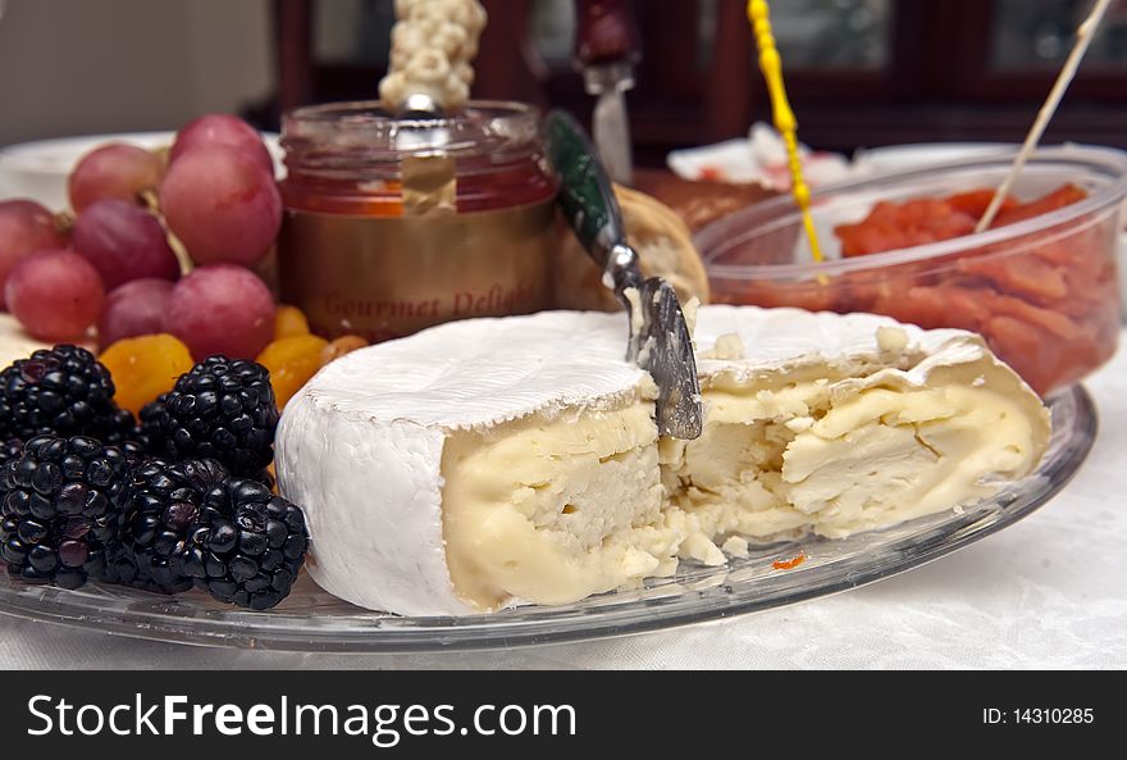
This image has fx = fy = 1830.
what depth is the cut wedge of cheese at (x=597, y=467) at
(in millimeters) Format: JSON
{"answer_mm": 319}
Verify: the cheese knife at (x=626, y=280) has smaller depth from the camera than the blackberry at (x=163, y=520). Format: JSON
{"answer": false}
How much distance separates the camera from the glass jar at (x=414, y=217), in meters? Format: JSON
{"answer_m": 0.375}
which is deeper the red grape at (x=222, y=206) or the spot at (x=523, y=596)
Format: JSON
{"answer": "red grape at (x=222, y=206)"}
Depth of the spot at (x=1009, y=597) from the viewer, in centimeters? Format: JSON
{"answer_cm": 33.4}
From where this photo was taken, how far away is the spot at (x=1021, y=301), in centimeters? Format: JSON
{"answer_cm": 38.2}
